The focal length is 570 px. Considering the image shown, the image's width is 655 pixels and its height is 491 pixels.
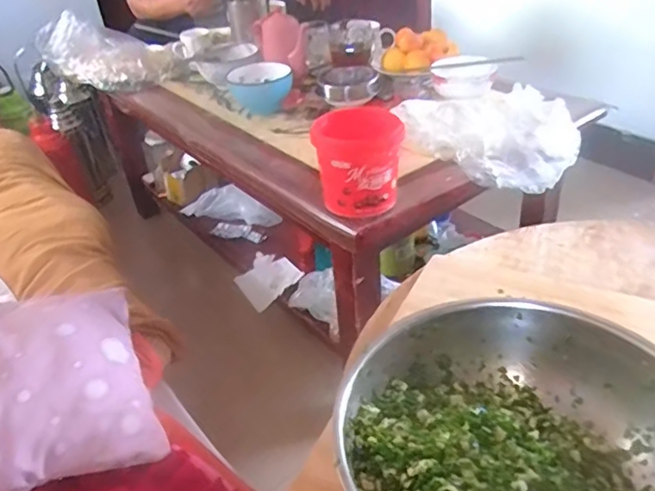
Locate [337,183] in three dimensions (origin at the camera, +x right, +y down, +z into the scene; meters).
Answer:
(0.014, -0.090, 0.835)

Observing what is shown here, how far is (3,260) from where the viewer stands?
97.8cm

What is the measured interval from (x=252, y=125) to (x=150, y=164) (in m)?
0.627

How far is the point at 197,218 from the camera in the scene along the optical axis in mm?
1591

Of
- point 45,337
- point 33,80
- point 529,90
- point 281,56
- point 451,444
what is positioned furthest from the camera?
point 33,80

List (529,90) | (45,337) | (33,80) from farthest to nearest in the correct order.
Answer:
(33,80), (529,90), (45,337)

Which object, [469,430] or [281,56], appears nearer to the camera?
[469,430]

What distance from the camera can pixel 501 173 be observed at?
2.969 feet

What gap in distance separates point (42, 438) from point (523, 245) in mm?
645

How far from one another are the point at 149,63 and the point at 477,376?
122.6 cm

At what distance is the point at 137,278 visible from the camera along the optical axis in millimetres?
1882

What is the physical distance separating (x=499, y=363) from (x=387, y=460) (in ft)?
0.592

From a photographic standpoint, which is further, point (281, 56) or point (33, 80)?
point (33, 80)

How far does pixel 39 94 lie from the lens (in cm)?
217.2

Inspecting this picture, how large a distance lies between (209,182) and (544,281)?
3.555 ft

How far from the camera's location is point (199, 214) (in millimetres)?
1567

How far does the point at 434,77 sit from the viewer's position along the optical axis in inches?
46.36

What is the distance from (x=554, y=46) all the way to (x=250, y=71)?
4.726 feet

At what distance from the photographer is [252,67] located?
1.304 m

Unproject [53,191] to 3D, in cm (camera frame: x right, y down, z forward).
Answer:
(-57.6, -11.3, 118.7)

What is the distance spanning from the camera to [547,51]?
2.231 m

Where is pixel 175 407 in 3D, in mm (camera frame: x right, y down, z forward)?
(-236, 251, 886)

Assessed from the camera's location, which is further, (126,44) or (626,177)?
(626,177)
